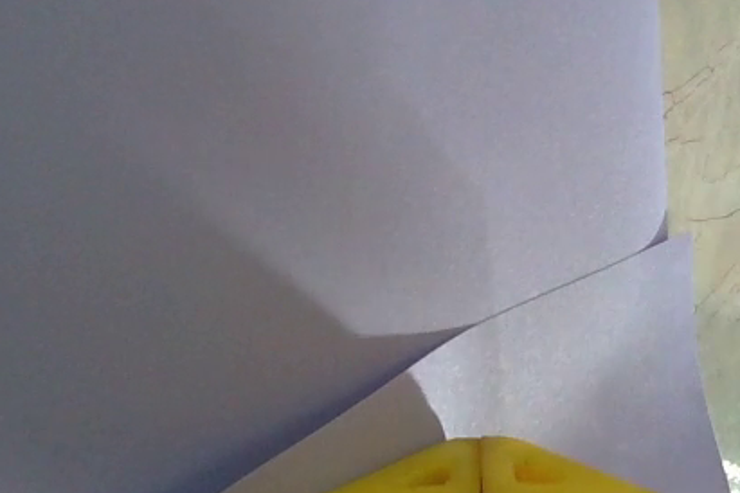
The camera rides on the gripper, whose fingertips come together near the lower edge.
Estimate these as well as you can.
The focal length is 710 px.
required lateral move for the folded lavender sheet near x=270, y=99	left
